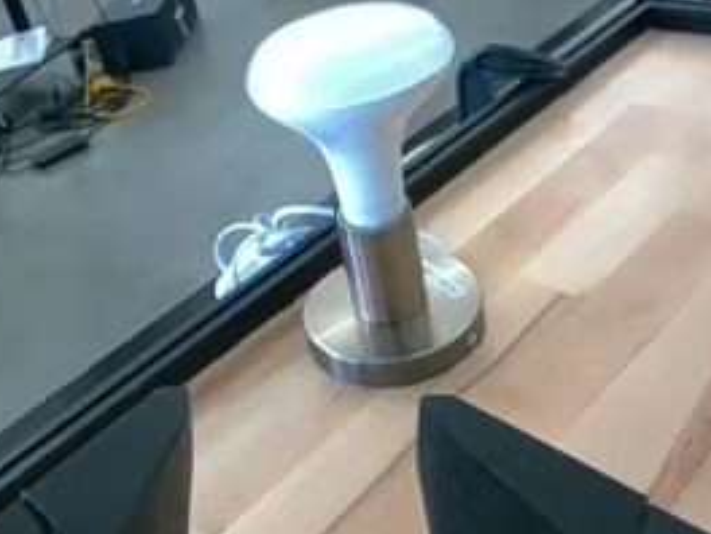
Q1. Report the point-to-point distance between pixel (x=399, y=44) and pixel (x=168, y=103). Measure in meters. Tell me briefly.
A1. About 2.68 m apart.

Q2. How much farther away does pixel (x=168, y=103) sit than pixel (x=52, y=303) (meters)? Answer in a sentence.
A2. Pixel (x=168, y=103) sits 0.83 m further back.

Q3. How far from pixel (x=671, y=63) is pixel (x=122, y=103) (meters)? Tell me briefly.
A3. Somewhere around 2.61 m.

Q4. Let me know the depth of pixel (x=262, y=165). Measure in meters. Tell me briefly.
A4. Estimated at 2.49 m.

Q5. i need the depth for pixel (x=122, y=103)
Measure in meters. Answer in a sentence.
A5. That's 3.03 m.

